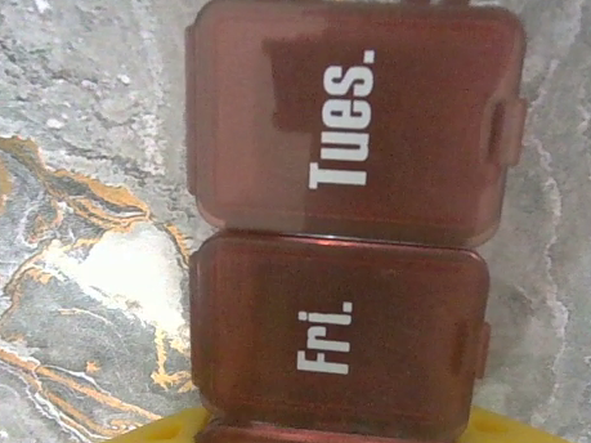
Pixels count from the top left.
### depth from camera for the containers seen at (341, 334)
I'd say 7 cm.

### Report the depth value at the surface at (337, 108).
Estimated at 6 cm.

### The surface at (290, 258) is how far from the camera?
I'd estimate 6 cm.

### What distance separates the surface at (106, 433) from the camera?
Somewhere near 10 cm.

